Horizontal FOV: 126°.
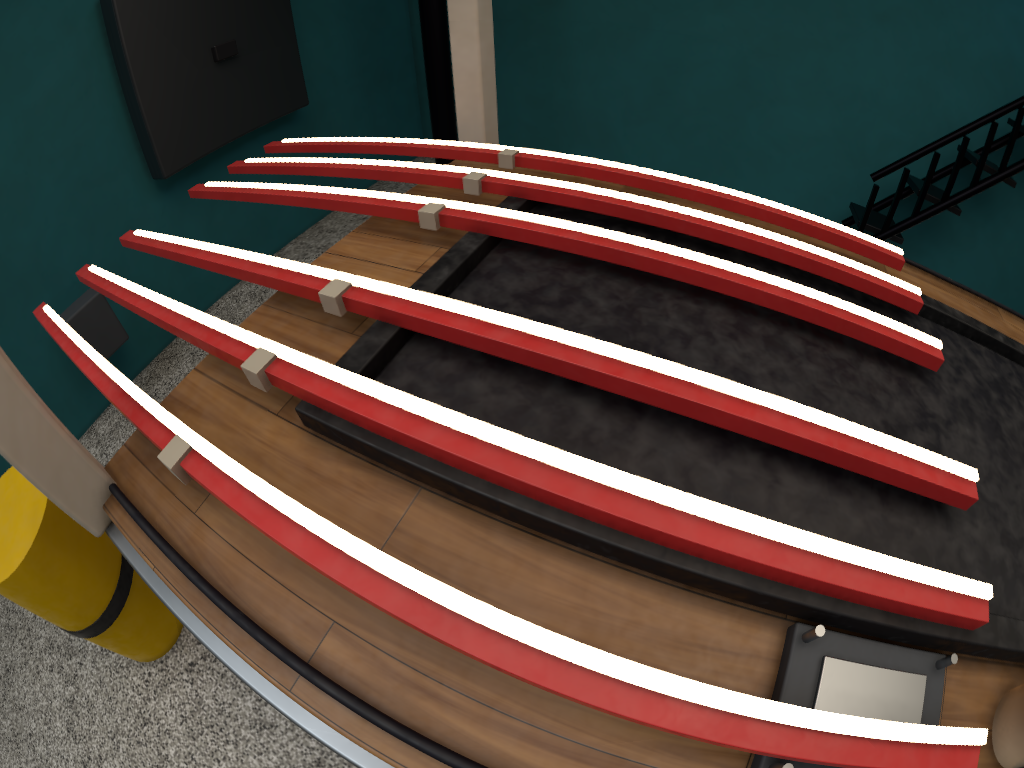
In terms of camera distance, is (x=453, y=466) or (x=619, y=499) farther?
(x=453, y=466)

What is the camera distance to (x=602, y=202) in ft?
3.60

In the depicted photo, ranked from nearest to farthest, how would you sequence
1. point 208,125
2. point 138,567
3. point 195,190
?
point 138,567, point 195,190, point 208,125

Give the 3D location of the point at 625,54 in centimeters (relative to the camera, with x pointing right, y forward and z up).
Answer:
(84.1, 277.2, 244.2)

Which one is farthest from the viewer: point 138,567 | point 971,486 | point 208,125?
point 208,125

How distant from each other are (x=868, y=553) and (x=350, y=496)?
745mm

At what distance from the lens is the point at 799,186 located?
2858 mm

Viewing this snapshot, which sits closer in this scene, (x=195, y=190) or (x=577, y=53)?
(x=195, y=190)

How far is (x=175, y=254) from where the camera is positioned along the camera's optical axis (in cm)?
108.7

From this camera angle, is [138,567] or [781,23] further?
[781,23]

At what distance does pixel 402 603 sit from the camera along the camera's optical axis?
0.47 m

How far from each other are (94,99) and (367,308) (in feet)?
7.51

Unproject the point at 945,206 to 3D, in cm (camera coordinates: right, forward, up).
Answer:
(276.1, 188.1, 113.1)

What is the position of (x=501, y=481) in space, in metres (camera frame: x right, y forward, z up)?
(-0.014, 0.598, -0.127)

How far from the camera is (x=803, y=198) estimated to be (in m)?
2.90

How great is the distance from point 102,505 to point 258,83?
8.410 feet

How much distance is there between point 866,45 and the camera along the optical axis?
186.6 centimetres

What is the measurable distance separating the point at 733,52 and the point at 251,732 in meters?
4.42

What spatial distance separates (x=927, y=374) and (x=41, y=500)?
227.9 cm

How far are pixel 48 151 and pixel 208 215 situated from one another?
1163mm

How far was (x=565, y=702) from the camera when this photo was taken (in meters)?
0.47

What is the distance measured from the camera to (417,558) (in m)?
0.60

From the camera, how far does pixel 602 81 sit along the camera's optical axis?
3.00 m
